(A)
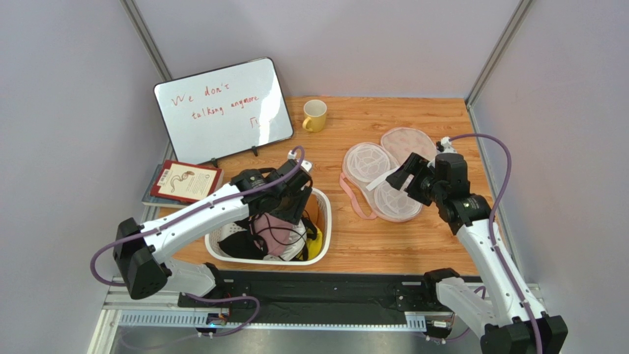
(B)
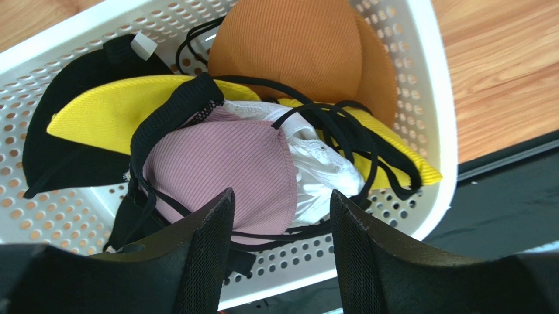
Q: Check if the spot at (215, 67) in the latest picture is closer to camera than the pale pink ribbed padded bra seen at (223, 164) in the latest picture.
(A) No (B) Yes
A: (A)
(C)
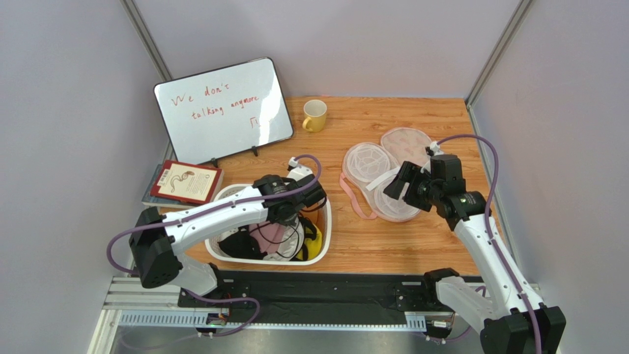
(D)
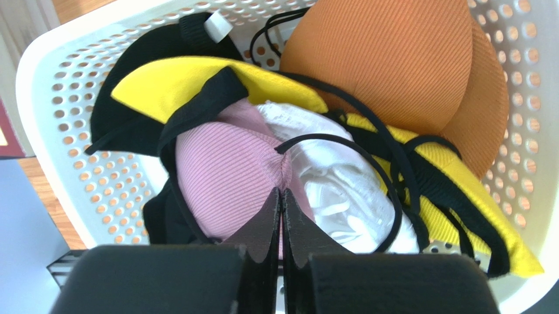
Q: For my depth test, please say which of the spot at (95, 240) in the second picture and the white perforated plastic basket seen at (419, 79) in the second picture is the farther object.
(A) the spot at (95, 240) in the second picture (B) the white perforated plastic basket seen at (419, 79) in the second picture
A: (A)
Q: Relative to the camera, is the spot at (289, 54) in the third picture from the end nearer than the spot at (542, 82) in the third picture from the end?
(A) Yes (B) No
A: (A)
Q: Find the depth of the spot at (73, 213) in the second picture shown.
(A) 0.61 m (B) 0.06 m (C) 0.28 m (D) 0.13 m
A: (C)
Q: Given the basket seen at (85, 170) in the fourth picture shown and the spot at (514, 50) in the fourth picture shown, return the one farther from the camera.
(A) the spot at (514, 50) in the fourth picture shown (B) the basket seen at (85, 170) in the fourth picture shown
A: (B)
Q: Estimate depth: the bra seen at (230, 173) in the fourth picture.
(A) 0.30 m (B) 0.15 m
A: (B)
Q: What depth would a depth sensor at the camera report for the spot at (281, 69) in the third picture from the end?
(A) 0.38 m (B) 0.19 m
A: (B)
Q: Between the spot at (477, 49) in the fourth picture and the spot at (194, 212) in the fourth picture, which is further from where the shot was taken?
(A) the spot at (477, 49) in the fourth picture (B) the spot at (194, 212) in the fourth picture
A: (B)
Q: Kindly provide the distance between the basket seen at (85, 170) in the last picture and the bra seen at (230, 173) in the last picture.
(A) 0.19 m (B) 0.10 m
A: (A)
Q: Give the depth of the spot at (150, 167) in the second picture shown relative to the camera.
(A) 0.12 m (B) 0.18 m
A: (B)
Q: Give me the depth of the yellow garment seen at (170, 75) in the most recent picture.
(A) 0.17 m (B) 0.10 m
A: (A)
